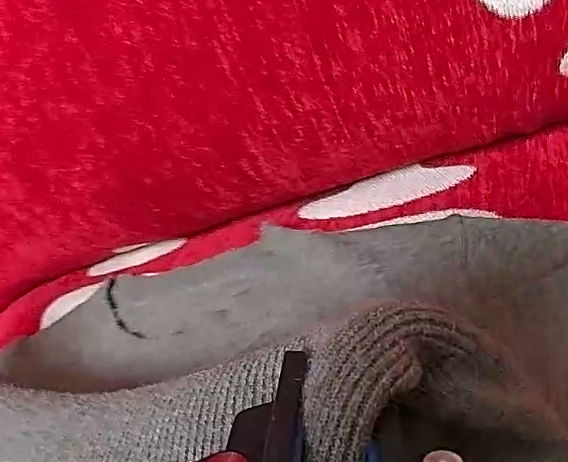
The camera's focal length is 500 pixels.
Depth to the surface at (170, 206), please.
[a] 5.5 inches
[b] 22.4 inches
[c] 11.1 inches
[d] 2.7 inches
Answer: [c] 11.1 inches
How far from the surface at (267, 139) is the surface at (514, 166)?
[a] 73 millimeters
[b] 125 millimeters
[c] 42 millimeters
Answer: [b] 125 millimeters
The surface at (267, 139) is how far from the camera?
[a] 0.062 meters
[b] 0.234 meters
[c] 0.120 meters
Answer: [b] 0.234 meters
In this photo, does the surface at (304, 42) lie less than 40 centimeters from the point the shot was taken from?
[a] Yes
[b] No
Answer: [a] Yes
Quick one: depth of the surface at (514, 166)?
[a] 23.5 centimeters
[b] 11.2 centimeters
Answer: [a] 23.5 centimeters
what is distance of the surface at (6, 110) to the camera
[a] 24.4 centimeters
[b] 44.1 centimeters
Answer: [a] 24.4 centimeters
